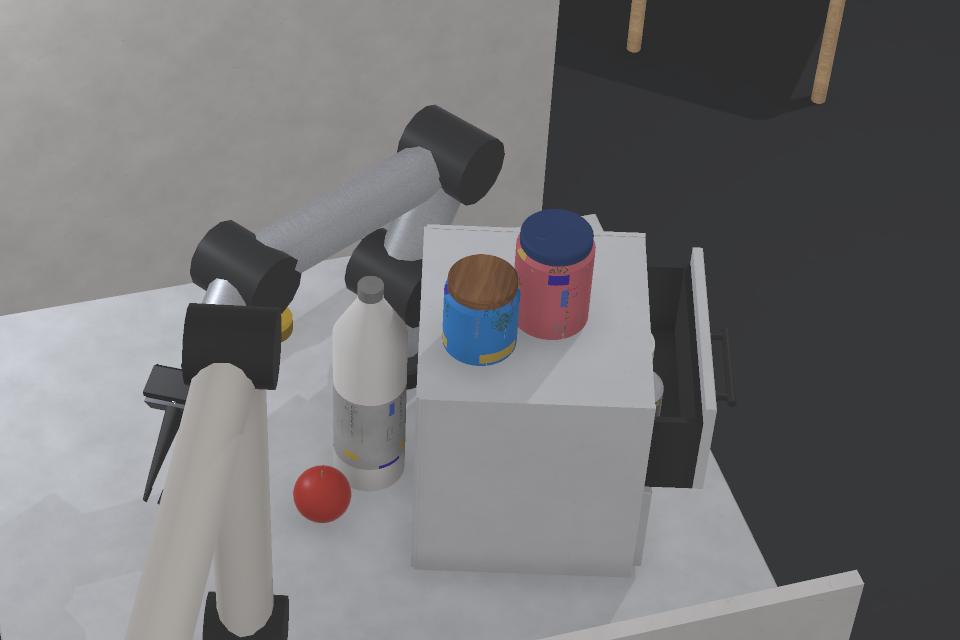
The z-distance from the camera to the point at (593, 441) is 238 cm.
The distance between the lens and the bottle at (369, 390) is 250 cm.
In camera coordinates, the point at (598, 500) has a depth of 245 cm.
